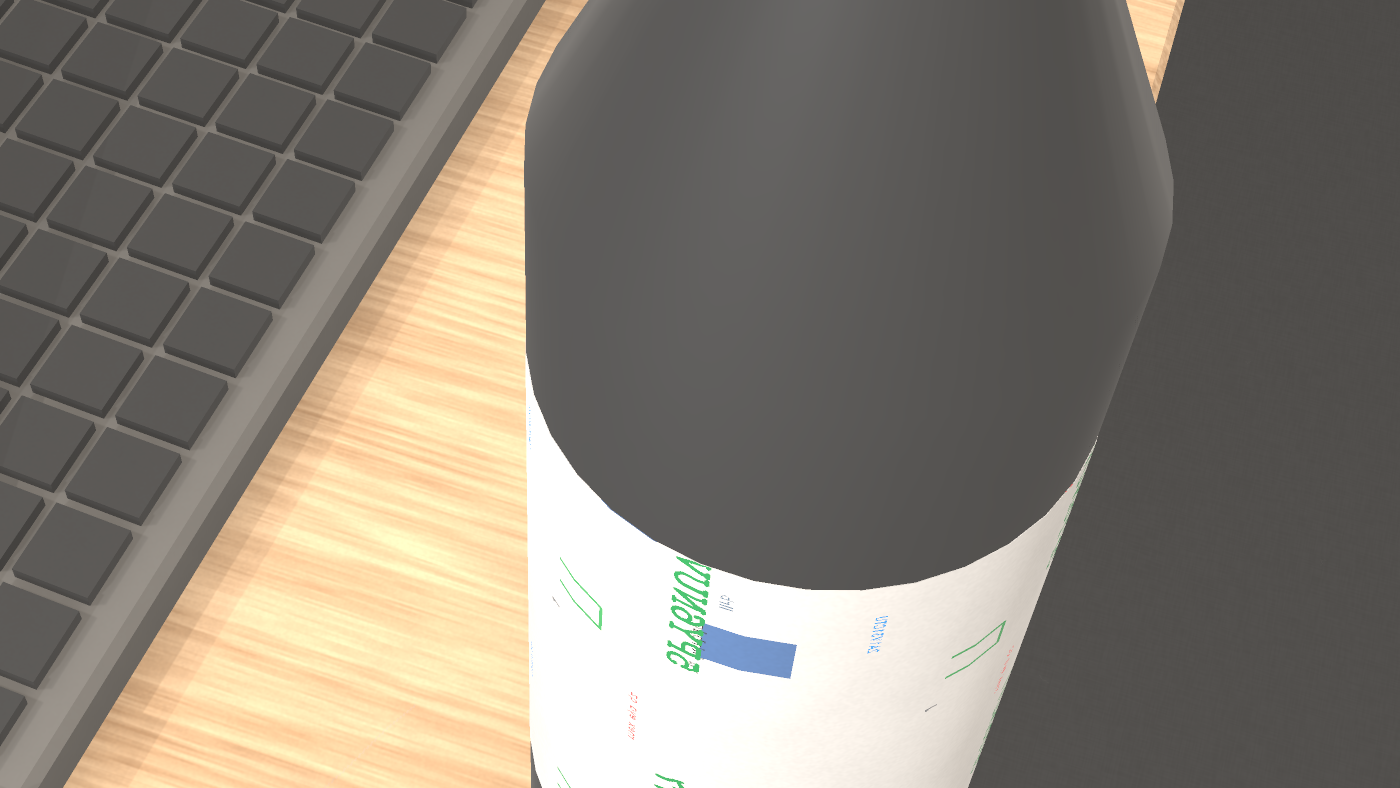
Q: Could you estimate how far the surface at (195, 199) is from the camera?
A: approximately 46.6 cm
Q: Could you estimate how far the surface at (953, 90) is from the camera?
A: approximately 21.4 cm
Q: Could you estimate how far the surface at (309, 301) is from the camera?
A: approximately 45.2 cm
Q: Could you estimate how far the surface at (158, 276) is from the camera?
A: approximately 45.0 cm
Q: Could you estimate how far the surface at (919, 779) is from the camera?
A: approximately 31.9 cm
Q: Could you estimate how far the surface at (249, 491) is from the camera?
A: approximately 44.1 cm
